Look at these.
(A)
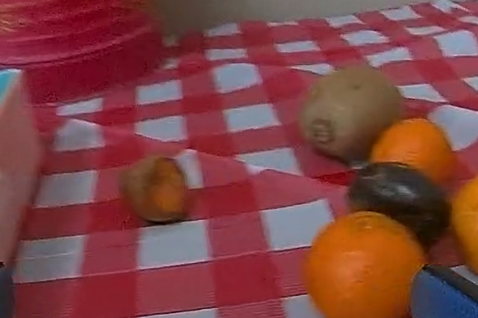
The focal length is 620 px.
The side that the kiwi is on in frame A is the right.
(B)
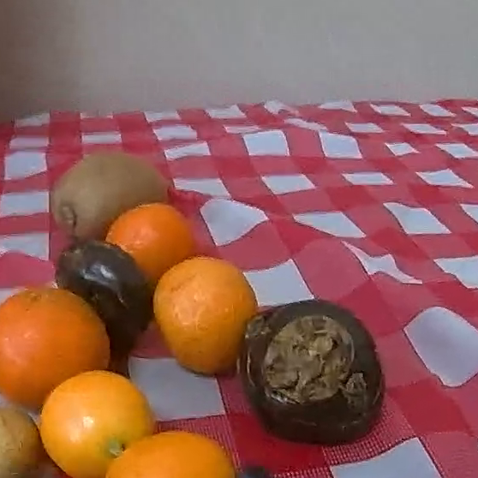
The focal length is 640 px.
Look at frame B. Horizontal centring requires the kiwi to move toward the right.
